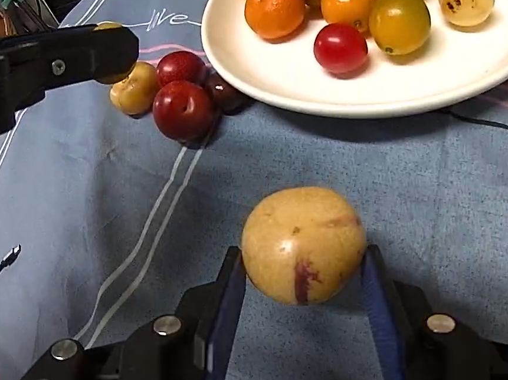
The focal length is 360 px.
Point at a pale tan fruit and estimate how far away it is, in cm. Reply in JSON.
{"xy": [303, 244], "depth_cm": 10.2}
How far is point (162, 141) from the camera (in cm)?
24.9
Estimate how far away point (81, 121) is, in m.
0.291
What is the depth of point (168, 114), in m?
0.216
